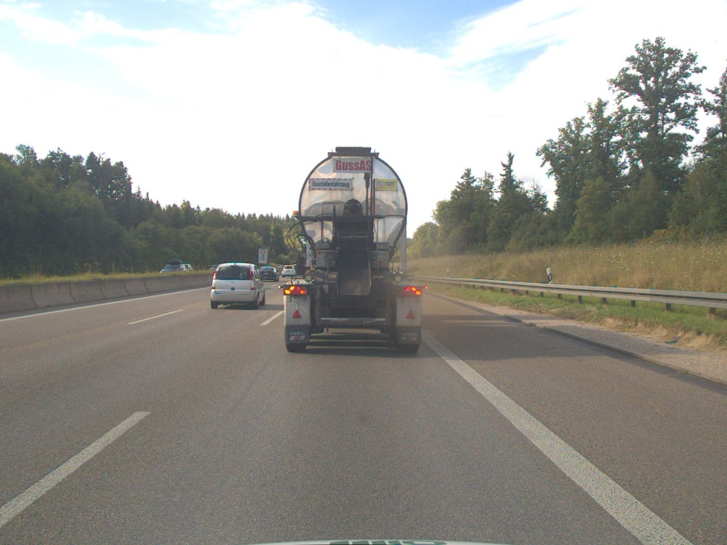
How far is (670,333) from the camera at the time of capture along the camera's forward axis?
1625 cm

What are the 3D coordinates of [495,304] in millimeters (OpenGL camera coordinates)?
(5378, -1225, -29898)

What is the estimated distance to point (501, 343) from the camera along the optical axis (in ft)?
48.9

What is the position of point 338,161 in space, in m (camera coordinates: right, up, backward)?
(-0.45, 1.91, -13.23)

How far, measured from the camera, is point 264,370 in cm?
1065

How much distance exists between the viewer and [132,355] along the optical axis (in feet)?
40.4

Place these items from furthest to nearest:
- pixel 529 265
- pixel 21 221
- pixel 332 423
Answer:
pixel 21 221
pixel 529 265
pixel 332 423

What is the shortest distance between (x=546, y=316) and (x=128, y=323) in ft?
41.1

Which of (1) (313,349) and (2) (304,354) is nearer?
(2) (304,354)

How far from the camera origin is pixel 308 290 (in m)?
12.5

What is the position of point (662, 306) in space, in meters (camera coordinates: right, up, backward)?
(7.79, -0.86, -19.29)

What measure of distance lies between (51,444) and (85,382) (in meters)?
3.44

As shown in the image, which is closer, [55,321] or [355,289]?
[355,289]

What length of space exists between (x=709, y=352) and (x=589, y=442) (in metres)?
8.17

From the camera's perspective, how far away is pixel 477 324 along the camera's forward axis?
780 inches

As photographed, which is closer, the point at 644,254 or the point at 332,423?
the point at 332,423

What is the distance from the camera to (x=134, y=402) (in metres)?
8.19

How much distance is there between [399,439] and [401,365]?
488cm

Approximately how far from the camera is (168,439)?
21.1 ft

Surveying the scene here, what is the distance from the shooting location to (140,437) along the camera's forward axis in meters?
6.49

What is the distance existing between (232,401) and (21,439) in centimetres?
237

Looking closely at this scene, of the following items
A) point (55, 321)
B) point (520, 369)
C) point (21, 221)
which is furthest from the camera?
point (21, 221)

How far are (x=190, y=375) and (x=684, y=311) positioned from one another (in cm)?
1181
